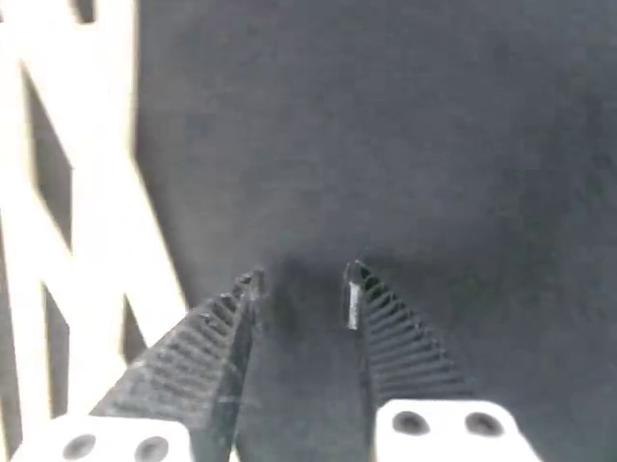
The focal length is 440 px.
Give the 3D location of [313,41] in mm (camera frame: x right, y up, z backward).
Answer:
(3, 53, -126)

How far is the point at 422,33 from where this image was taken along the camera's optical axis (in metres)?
0.13

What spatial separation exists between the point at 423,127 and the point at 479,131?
0.053ft

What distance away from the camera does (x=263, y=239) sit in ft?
0.43

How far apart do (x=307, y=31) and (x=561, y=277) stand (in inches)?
4.12

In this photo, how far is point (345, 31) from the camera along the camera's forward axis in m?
0.13

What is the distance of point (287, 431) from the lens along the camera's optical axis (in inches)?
5.32

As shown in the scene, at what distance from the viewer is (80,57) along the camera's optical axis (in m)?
0.13

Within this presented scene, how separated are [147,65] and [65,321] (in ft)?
0.26

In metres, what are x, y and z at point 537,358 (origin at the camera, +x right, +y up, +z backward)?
(0.071, -0.041, -0.134)

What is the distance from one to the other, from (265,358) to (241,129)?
0.07 meters

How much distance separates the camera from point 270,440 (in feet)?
0.44

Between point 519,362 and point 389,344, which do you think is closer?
point 389,344

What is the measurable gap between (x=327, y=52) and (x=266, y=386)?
101 mm

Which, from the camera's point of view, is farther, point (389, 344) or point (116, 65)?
point (116, 65)

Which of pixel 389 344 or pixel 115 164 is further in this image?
pixel 115 164

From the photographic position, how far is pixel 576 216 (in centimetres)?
13.0

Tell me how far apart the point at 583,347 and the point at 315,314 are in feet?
0.27

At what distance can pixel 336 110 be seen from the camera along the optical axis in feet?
0.42

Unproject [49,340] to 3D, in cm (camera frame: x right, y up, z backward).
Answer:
(-7.6, -3.5, -13.2)

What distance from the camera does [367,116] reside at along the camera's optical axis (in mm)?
128
